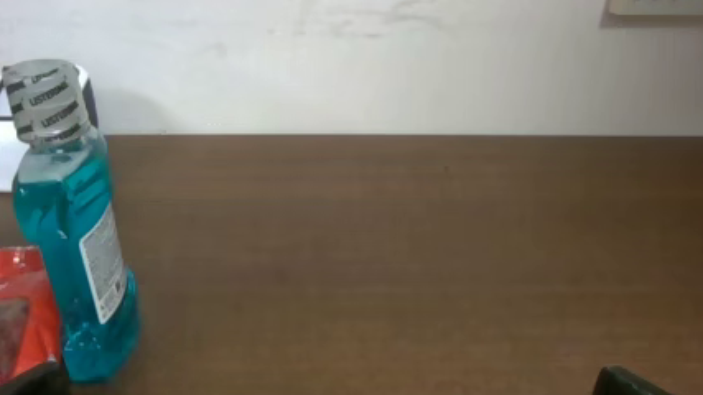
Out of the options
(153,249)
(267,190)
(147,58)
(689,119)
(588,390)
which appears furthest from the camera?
(689,119)

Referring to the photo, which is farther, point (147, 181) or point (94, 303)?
point (147, 181)

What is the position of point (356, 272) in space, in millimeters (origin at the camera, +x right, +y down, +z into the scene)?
(3, 56, 402)

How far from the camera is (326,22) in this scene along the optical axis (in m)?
0.57

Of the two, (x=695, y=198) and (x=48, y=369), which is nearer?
(x=48, y=369)

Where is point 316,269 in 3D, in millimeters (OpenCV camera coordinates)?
(-27, 54, 404)

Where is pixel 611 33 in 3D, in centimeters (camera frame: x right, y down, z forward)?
(28.9, -18.2, 60.4)

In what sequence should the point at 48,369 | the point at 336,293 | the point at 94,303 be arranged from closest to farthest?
the point at 48,369 < the point at 94,303 < the point at 336,293

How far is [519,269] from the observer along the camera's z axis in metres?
0.41

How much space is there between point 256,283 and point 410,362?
0.414ft

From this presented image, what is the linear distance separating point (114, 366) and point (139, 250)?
12.9 centimetres

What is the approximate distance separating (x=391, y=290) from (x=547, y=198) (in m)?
0.22

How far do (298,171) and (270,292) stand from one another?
193 mm

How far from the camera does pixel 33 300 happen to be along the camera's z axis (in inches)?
11.82

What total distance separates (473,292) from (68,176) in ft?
0.90

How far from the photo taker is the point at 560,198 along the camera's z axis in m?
0.52

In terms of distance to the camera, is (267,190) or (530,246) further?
(267,190)

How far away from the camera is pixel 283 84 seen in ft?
1.99

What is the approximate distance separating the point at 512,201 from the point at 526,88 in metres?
0.19

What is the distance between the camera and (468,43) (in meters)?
0.60

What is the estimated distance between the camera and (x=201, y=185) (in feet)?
1.69

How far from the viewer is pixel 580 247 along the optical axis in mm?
445

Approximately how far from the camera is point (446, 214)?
48.1cm
